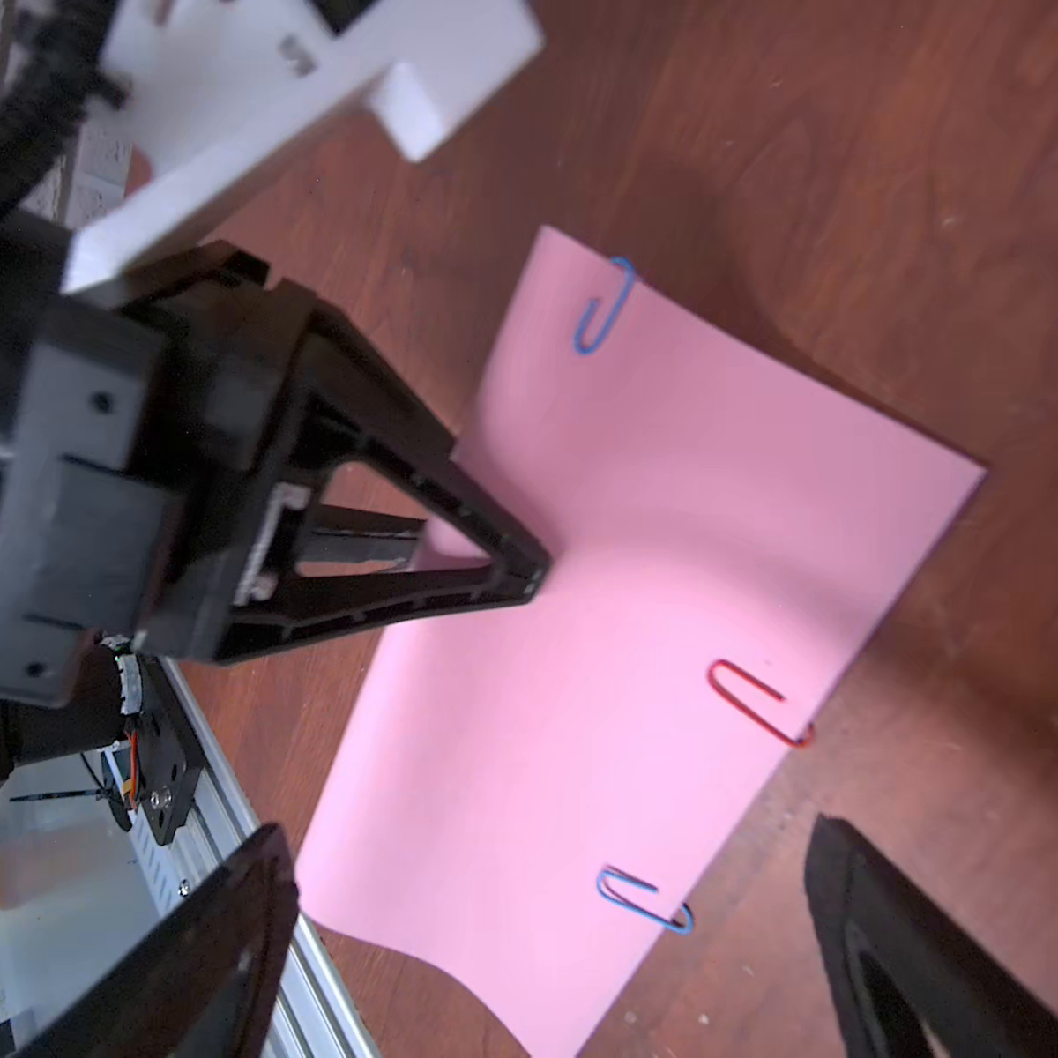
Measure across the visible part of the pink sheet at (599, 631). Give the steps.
True span ≈ 22.2 cm
Edges: (413, 956), (761, 352)
Span in the image = √((761 - 413)² + (956 - 352)²) = 697 px
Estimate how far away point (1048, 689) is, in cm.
11.7
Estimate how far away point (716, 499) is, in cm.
15.5
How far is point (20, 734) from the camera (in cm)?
34.3
